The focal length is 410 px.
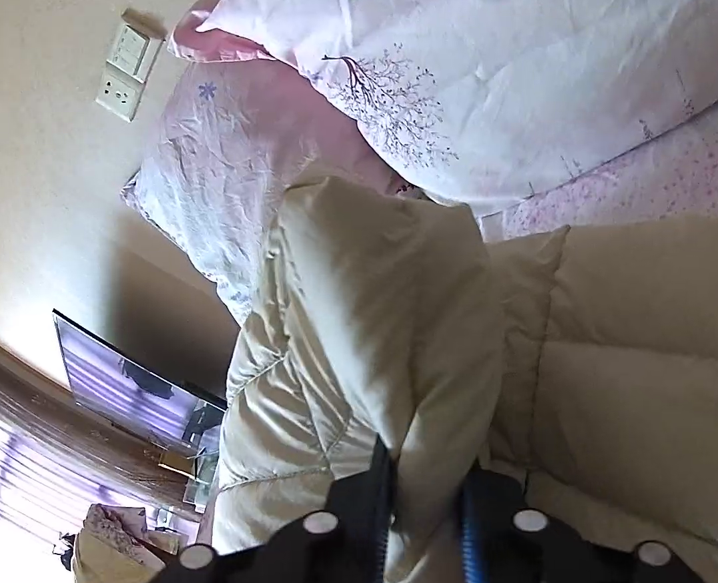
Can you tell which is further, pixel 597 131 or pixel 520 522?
pixel 597 131

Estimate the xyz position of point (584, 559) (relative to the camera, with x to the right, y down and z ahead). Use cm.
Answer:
(3.9, 4.7, 5.2)

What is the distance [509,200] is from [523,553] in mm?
328

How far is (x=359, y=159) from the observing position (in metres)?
0.432

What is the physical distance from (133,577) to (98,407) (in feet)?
7.815

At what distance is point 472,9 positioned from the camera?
218 mm

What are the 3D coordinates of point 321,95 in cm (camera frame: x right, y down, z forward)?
(-4.6, -21.2, 40.6)

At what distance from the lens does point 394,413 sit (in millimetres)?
95

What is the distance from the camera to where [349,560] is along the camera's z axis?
63 mm

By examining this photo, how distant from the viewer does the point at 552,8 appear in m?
0.191

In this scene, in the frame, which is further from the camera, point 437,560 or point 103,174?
point 103,174

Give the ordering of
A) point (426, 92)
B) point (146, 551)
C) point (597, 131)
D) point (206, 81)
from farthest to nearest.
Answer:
point (146, 551)
point (206, 81)
point (426, 92)
point (597, 131)

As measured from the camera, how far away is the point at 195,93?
16.70 inches

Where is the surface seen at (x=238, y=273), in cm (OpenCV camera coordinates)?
(-17.5, -2.8, 57.6)

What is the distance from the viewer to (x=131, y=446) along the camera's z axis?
8.251 ft

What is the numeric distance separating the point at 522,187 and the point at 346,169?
0.194 m

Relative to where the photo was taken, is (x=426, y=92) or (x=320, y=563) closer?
(x=320, y=563)

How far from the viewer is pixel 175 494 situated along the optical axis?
2326 millimetres

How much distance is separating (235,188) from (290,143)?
9.9cm

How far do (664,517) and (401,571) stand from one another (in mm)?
74

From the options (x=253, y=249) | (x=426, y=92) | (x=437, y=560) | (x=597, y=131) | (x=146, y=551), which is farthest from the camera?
(x=146, y=551)

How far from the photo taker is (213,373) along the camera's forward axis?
1.127 m

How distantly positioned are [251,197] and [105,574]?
0.747 m
